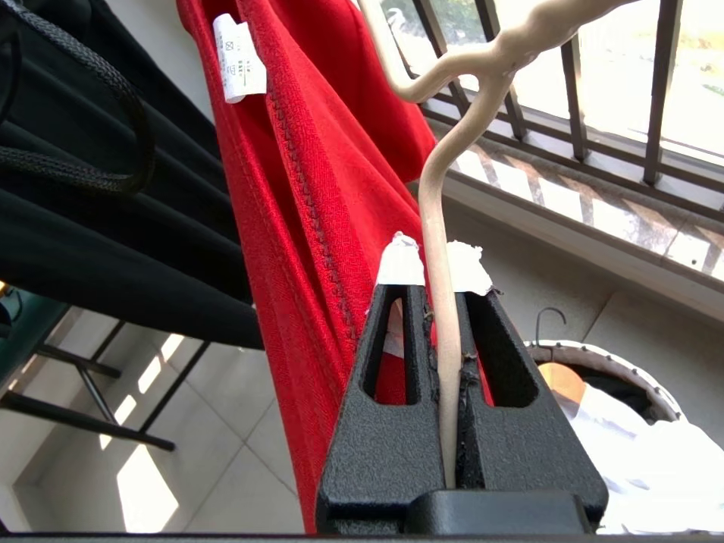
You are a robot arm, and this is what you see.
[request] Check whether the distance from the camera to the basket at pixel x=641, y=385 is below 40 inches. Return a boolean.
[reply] true
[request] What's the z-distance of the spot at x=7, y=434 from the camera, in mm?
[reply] It's roughly 1710 millimetres from the lens.
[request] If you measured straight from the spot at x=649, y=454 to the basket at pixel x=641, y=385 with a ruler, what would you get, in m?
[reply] They're about 0.109 metres apart.
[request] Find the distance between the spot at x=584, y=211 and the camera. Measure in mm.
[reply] Roughly 931 millimetres from the viewpoint.
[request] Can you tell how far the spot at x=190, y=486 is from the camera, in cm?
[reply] Estimated at 145.2 centimetres.
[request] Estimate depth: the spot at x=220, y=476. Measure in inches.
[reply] 55.8 inches, roughly.
